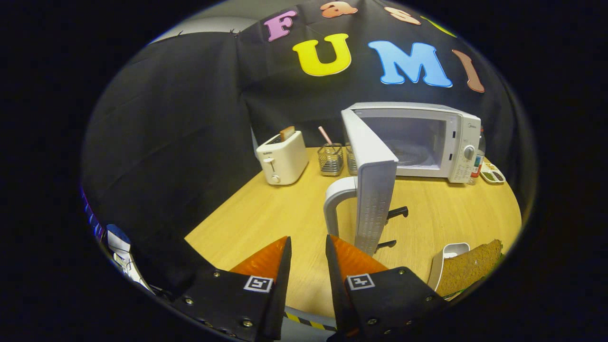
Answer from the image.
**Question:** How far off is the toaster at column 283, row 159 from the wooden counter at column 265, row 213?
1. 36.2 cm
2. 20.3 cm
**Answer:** 2. 20.3 cm

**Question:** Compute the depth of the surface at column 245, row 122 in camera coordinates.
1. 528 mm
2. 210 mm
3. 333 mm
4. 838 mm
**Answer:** 4. 838 mm

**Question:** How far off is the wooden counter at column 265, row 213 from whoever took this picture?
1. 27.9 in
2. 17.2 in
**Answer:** 2. 17.2 in

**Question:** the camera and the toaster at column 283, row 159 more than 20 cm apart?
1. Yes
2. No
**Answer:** 1. Yes

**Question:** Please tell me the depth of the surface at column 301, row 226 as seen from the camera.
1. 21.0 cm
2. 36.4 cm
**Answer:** 2. 36.4 cm

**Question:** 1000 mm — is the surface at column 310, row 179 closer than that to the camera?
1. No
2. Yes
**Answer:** 2. Yes

